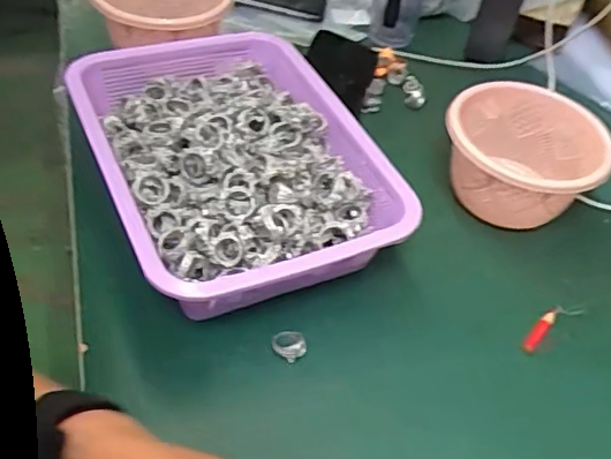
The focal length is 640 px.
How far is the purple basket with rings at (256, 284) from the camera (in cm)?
57.4
